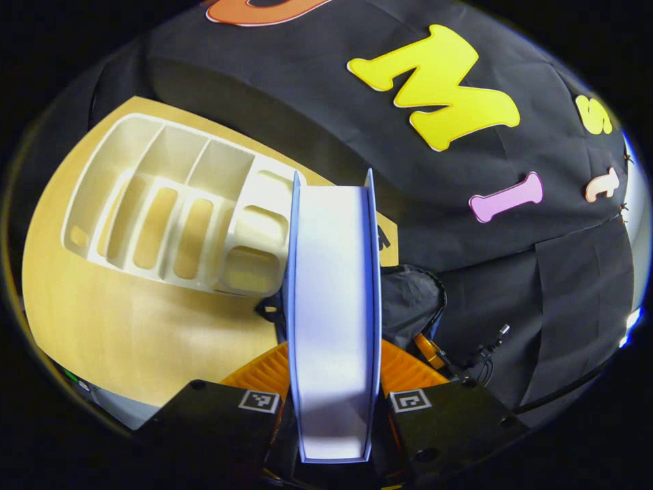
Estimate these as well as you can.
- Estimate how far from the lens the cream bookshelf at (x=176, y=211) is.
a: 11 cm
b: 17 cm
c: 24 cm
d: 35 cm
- d: 35 cm
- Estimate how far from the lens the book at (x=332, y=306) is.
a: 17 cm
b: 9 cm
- b: 9 cm
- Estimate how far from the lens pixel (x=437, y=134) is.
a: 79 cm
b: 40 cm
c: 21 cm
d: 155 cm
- b: 40 cm
